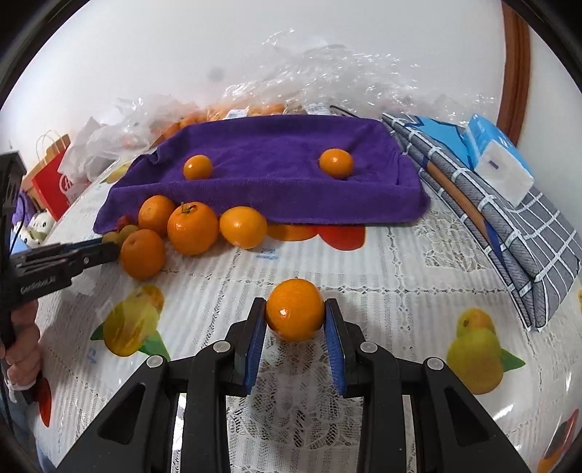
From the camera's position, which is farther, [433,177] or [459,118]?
[459,118]

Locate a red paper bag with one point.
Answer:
[55, 182]

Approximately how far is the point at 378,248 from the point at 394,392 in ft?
0.42

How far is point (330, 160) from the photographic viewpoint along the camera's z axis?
0.21 meters

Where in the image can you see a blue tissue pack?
(498, 160)

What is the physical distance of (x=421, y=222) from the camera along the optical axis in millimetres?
183

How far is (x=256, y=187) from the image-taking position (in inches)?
6.76

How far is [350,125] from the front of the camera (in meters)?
0.29

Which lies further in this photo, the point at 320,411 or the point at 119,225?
the point at 119,225

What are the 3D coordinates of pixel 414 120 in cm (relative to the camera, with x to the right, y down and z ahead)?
(17.7, -18.9, 25.9)

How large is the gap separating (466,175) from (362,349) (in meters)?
0.20

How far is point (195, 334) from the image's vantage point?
12.6 cm

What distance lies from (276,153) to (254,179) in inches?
4.94

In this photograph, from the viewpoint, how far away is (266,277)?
155 millimetres

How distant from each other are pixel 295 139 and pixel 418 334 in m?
0.29

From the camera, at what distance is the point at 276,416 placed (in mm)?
90

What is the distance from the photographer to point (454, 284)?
0.454 feet

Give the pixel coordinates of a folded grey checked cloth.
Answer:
(509, 226)

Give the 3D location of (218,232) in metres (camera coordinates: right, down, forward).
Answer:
(-0.060, -0.012, 0.169)
